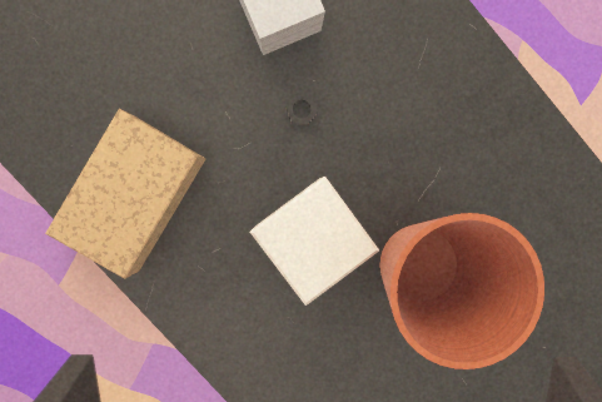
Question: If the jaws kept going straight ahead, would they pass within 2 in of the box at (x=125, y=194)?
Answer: no

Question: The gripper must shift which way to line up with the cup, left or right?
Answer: right

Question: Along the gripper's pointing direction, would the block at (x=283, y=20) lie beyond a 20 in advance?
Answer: no

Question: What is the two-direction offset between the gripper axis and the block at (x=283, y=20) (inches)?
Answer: left by 0.8 in, up by 3.1 in

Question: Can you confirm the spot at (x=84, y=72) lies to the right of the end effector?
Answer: no

